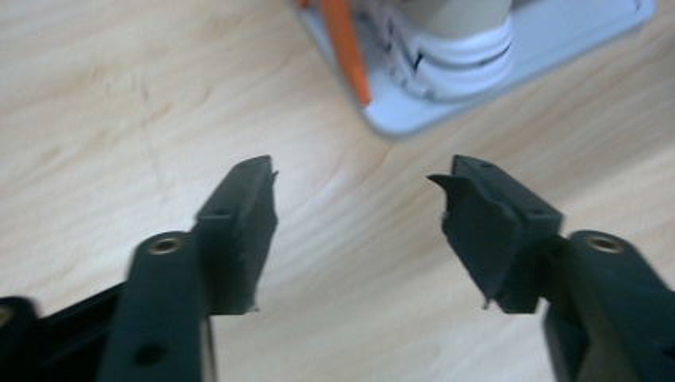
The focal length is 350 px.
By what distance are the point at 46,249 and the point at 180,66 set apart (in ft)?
0.526

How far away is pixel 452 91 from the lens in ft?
0.732

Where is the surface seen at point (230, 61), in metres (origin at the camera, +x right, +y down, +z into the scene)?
(-0.086, -0.104, 0.275)

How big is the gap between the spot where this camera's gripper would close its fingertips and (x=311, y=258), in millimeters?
114

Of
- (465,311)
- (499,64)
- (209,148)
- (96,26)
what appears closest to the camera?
(465,311)

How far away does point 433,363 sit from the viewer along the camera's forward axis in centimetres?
18.4

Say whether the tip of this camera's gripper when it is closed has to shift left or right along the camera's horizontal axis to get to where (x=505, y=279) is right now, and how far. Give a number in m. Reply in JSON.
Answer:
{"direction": "right", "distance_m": 0.036}

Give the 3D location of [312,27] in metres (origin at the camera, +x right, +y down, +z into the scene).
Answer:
(-0.020, -0.129, 0.271)

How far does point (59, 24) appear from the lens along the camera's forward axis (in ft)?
0.983

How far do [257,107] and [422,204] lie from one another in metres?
0.139

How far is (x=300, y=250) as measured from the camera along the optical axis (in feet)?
0.697

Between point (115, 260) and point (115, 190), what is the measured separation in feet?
0.163

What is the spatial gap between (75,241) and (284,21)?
22.5 cm

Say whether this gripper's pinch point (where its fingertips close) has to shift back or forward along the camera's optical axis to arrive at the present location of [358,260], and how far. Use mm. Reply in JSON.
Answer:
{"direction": "forward", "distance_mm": 101}

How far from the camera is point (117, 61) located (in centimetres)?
28.1

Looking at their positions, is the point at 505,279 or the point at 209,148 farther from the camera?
the point at 209,148

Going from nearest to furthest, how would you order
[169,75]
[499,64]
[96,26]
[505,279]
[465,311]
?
1. [505,279]
2. [465,311]
3. [499,64]
4. [169,75]
5. [96,26]

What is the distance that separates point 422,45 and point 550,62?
0.354 feet

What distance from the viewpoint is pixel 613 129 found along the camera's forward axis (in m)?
0.235

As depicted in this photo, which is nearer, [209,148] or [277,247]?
[277,247]

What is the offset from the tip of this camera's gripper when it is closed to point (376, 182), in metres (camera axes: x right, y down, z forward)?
(0.021, -0.001, 0.120)

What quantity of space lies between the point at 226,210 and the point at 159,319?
0.030 m

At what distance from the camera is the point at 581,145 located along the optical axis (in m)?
0.231

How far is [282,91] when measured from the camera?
261 millimetres

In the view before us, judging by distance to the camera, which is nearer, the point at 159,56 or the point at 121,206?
the point at 121,206

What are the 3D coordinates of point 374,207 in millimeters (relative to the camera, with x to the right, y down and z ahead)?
(24, 10, 221)

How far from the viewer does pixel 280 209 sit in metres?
0.224
